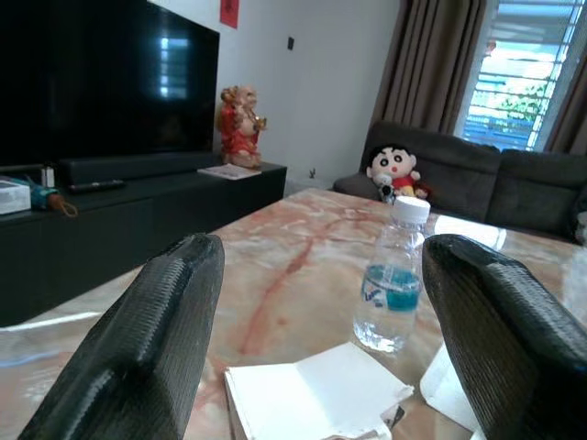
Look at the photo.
what is distance of the spot at 343,269 to the camera
Tell me briefly.
Roughly 48.8 cm.
Quick one: the spot at 437,237 or the spot at 443,413, which is farther out from the camera? Tell me briefly.
I think the spot at 443,413.
Of the two, the spot at 27,387 and the spot at 522,321, which is closest to the camera? Tell me briefly.
The spot at 522,321 is closest.
